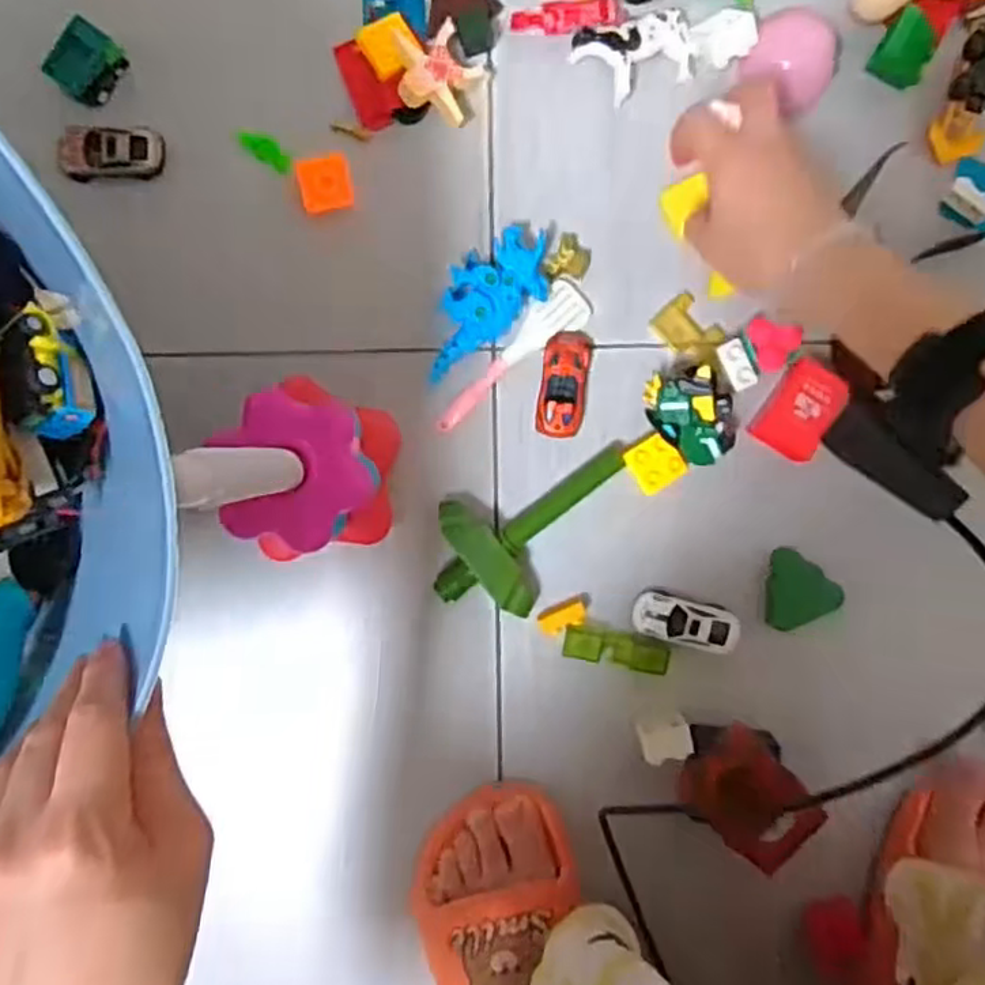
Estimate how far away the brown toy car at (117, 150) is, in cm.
55.4
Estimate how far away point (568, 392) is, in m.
0.548
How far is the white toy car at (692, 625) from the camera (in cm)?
55.8
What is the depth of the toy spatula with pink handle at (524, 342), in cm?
55.8
